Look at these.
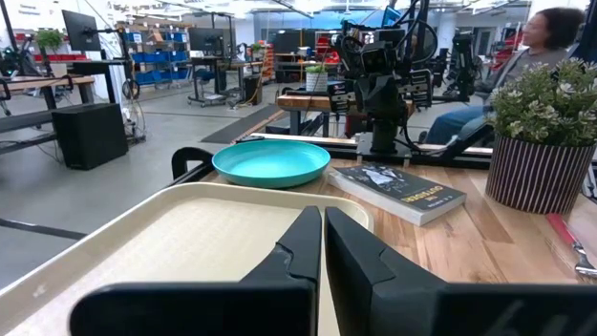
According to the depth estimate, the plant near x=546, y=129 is 44.7 cm from the camera.
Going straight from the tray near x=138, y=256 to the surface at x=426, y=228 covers 40.4 cm.
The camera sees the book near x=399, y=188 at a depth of 55.2 cm.
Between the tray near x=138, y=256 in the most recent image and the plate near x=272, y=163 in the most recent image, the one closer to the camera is the tray.
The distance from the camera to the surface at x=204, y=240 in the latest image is 43.1 cm.
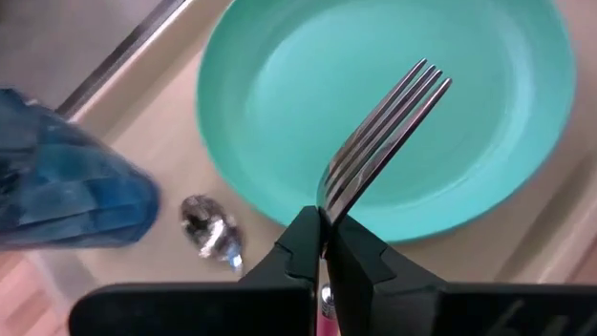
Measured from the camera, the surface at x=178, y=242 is 24.3 cm away.
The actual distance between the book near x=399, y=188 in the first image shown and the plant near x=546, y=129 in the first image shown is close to 23.2 cm.
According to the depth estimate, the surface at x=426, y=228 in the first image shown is 46.0 cm from the camera.
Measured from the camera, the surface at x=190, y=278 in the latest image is 23.1 cm away.
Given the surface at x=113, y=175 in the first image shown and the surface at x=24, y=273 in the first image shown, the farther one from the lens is the surface at x=113, y=175 in the first image shown.
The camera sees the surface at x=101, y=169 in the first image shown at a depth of 295.8 cm.
